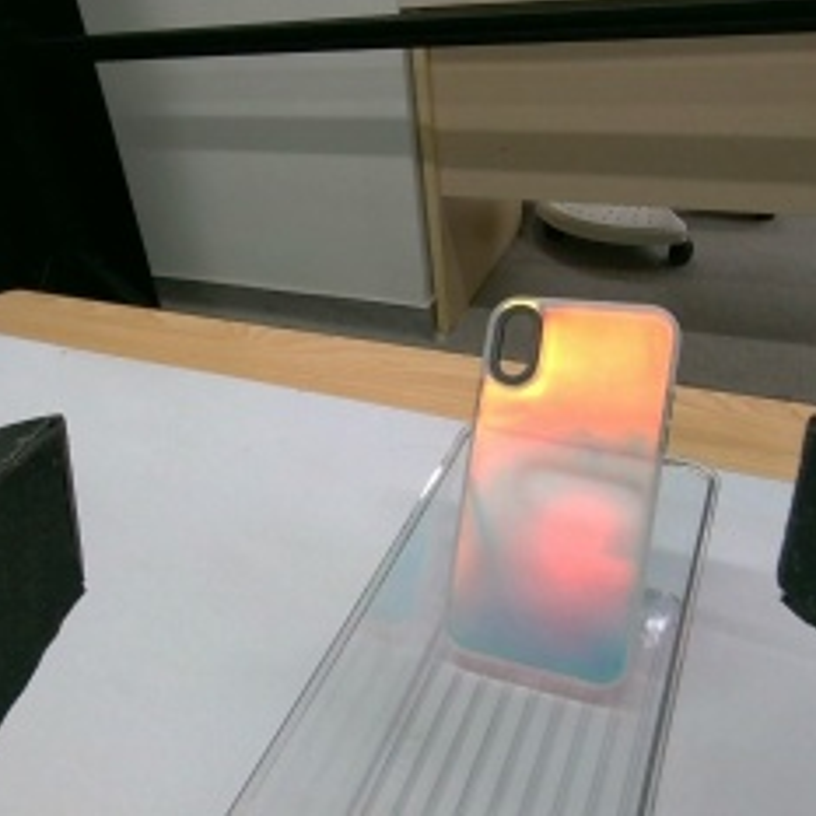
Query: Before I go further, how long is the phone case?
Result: 15.0 centimetres
